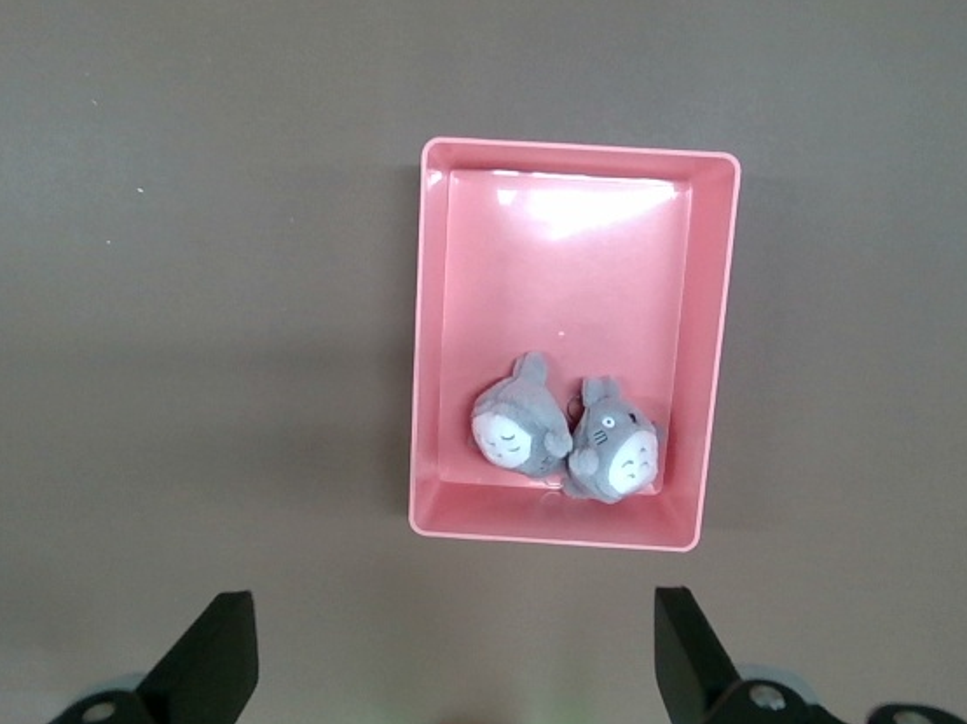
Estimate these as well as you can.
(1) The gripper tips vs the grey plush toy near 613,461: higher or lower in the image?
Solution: lower
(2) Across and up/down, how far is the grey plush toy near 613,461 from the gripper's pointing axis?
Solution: right by 11.0 cm; down by 7.6 cm
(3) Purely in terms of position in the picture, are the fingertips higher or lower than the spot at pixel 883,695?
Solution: higher
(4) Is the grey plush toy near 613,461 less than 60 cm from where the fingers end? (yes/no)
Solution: yes
